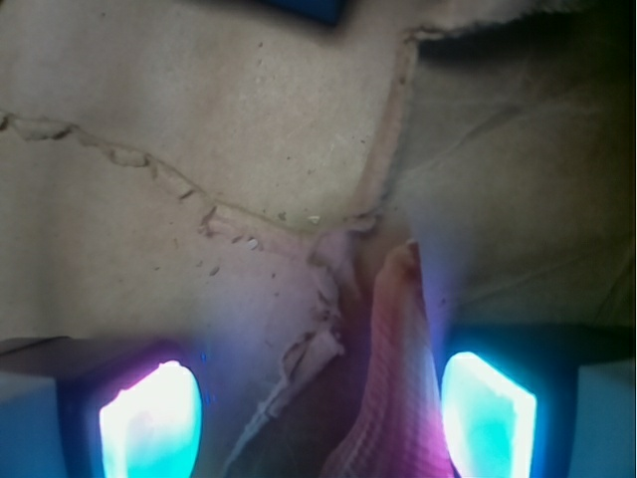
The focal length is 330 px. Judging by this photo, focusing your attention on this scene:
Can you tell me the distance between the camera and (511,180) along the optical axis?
0.074m

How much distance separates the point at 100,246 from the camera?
2.86 inches

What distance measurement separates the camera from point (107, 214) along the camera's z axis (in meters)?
0.072

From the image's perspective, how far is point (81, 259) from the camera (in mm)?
73

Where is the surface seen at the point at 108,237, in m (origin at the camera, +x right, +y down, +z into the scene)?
(-0.044, -0.001, 0.072)

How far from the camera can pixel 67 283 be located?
0.073 m

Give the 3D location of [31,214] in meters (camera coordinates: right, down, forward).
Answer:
(-0.063, -0.007, 0.072)

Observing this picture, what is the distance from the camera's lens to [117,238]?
0.237 ft

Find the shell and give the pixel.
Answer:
(393, 378)

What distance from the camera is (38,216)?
7.2 cm

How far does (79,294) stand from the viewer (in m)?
0.073
